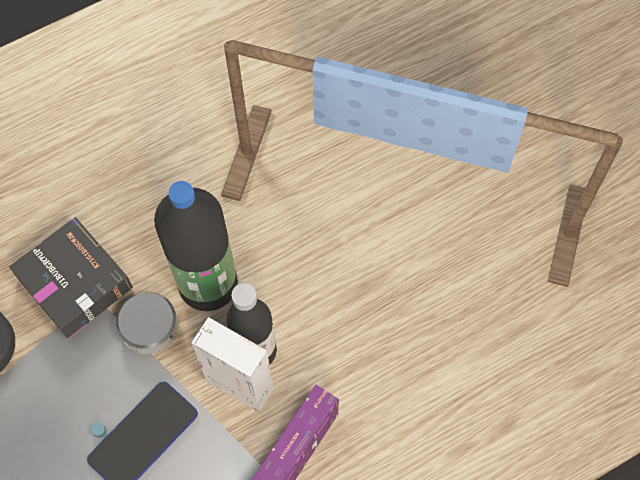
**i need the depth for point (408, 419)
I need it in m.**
Approximately 1.53 meters

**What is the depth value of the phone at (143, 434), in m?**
Approximately 1.52 meters

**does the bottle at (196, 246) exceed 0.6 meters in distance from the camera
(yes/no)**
Yes

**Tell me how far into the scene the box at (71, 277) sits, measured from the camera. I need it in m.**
Approximately 1.57 meters

